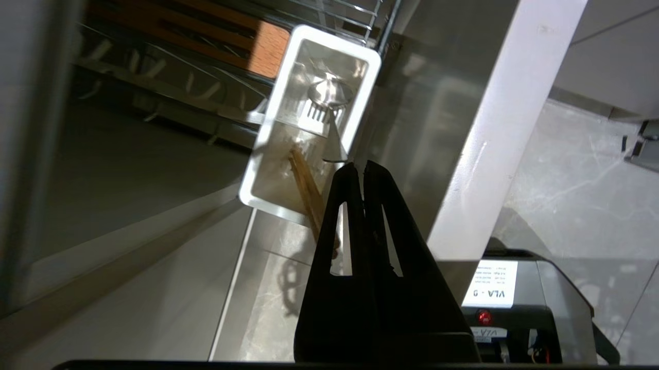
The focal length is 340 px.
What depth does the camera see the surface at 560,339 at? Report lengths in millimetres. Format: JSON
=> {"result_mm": 618}
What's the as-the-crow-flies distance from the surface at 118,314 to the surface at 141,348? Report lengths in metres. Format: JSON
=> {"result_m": 0.07}
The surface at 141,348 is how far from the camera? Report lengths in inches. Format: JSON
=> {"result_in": 11}
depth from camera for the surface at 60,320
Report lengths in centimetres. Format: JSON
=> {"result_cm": 17}
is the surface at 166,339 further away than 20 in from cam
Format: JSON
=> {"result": false}
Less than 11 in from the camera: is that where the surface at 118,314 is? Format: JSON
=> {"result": true}
